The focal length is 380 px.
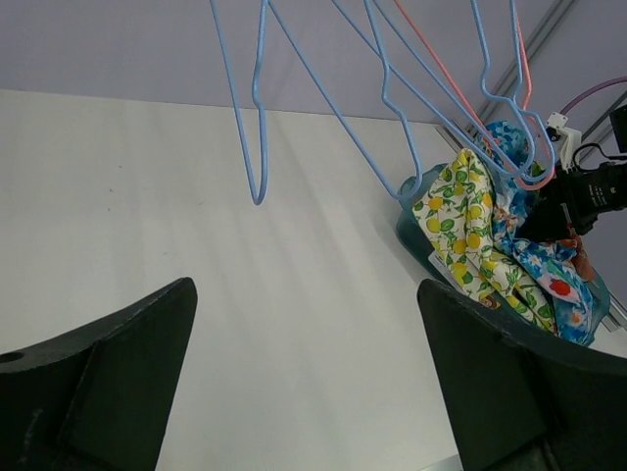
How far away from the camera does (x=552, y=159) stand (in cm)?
49.6

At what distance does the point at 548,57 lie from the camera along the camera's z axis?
0.887 metres

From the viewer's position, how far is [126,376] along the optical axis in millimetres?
93

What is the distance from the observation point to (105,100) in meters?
0.678

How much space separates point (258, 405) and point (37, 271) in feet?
1.003

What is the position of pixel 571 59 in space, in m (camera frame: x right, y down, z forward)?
(0.572, -0.400, 0.841)

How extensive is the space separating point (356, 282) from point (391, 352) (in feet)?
0.388

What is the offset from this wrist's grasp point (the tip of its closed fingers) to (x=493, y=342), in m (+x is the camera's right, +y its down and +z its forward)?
(0.045, 0.006, -0.058)

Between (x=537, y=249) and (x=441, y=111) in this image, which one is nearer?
(x=537, y=249)

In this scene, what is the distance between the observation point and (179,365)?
0.430 feet

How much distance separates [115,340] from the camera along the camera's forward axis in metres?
0.088

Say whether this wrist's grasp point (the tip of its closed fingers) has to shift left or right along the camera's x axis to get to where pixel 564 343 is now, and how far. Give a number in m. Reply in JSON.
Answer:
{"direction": "right", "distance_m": 0.058}

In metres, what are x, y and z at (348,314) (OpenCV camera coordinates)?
(0.048, 0.108, 0.547)

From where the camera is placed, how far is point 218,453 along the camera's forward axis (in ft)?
1.273

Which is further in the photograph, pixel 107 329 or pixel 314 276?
pixel 314 276

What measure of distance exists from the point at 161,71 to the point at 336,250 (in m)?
0.453

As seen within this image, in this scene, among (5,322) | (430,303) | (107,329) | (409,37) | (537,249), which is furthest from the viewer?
(409,37)

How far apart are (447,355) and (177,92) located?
0.746 m

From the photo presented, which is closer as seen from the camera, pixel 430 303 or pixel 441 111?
pixel 430 303

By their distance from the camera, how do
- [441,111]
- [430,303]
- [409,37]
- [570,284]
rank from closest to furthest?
1. [430,303]
2. [570,284]
3. [409,37]
4. [441,111]

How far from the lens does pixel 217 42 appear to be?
677 millimetres

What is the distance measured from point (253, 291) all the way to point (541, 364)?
471mm

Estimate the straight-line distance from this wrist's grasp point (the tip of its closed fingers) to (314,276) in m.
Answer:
0.425

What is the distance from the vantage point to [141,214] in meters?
0.547

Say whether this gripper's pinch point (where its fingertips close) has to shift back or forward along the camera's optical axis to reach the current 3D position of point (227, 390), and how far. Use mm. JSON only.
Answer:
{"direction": "forward", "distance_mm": 281}

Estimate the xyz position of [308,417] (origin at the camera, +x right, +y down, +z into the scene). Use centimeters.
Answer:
(-0.8, 20.6, 43.8)

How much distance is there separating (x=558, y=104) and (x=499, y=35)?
0.690 ft
